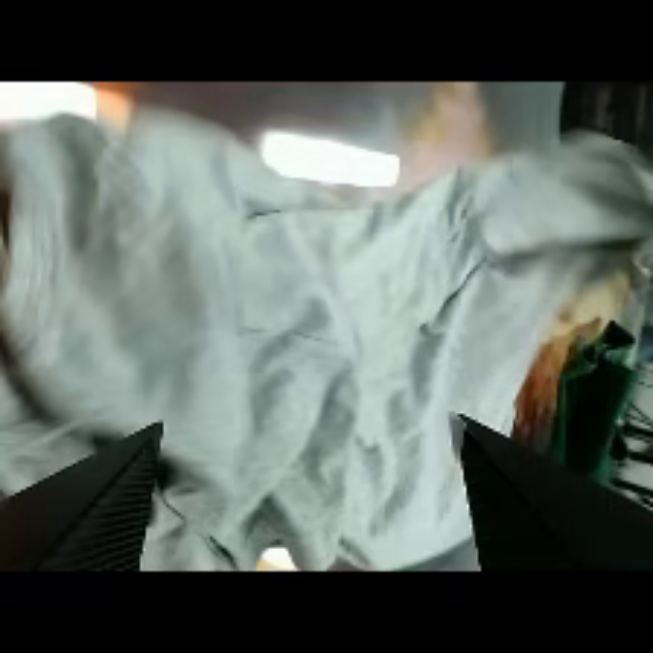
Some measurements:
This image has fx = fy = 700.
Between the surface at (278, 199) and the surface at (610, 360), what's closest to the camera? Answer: the surface at (278, 199)
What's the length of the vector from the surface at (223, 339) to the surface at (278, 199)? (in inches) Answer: approx. 3.2 inches
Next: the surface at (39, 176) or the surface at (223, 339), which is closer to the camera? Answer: the surface at (39, 176)
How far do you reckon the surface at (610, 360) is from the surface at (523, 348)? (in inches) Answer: approx. 8.0 inches
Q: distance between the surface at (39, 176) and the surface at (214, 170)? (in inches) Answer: approx. 3.5 inches
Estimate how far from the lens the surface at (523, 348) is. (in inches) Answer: approx. 27.2 inches
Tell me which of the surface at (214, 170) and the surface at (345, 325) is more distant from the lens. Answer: the surface at (345, 325)
